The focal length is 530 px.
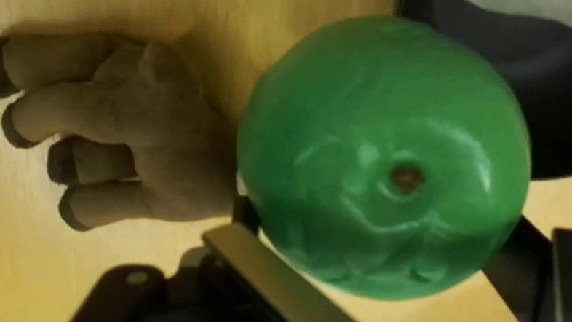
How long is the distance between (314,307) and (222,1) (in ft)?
0.77

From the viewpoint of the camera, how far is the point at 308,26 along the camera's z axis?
0.31 meters

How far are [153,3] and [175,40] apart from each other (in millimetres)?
24

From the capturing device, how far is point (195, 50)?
30.9 centimetres

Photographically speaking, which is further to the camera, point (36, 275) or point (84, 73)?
point (36, 275)

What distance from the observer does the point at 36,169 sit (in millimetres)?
346

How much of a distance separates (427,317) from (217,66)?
273mm

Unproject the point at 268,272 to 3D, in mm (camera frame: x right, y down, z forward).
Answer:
(-3, 22, 108)

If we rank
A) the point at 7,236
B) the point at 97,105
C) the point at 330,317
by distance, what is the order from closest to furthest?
the point at 330,317 → the point at 97,105 → the point at 7,236

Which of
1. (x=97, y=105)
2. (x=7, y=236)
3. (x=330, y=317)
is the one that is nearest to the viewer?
(x=330, y=317)

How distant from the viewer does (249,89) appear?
324mm

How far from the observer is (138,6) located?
29.3cm

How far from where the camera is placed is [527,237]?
0.14 meters

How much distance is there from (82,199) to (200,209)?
0.08 m

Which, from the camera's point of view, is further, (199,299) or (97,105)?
(97,105)

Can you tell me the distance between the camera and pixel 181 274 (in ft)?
0.39

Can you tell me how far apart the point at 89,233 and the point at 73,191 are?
6.0cm

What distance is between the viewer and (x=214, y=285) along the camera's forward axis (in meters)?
0.11

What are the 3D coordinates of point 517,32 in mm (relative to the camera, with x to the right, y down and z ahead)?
(130, -73, 303)

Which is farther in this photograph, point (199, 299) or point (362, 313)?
point (362, 313)

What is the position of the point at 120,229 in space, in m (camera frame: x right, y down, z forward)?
(-0.117, 0.048, 0.376)

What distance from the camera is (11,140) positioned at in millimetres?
303

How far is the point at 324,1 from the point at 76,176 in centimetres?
18.0
